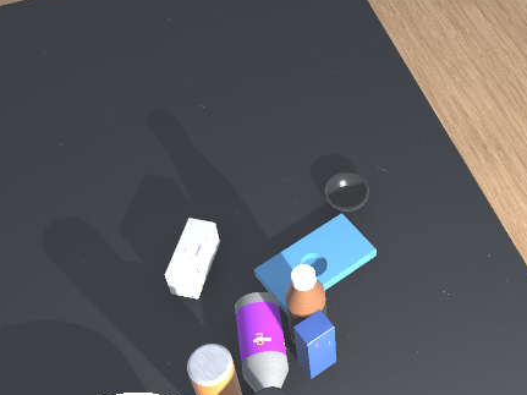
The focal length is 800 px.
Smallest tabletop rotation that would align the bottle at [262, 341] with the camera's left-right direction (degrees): 83
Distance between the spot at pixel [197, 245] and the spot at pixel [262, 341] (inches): 7.2
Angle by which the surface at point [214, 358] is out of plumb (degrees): 90
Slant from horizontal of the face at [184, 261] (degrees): 0
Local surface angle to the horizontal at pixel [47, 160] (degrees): 0
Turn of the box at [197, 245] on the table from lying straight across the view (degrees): 74
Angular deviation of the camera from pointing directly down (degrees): 37
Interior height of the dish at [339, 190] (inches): 0.8
